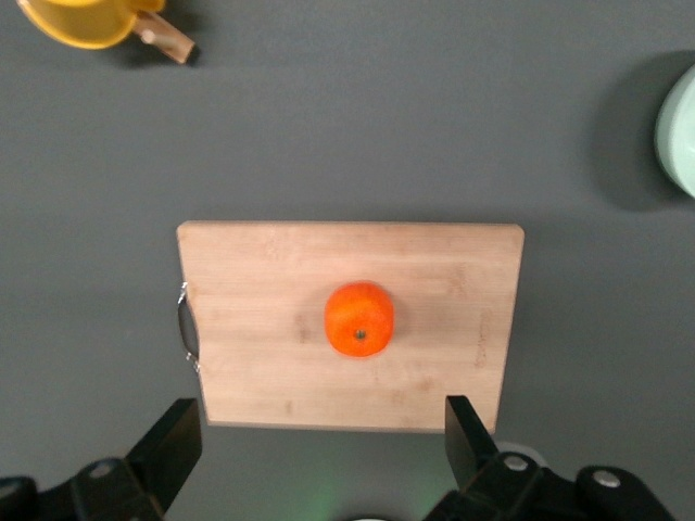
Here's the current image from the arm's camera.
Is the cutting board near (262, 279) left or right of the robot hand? I'm going with left.
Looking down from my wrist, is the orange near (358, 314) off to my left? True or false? False.
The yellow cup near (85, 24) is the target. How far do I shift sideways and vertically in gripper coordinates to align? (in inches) Go 6.7 inches left and 8.5 inches up.
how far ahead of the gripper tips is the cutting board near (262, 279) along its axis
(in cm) Estimated 26.3 centimeters.
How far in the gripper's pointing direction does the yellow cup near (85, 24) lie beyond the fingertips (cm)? 13.9 centimeters along the approach axis.
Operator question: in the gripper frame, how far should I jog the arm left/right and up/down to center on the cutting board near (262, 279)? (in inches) Shift 3.1 inches left and 1.0 inches up.
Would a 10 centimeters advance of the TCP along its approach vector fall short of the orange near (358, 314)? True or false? True.
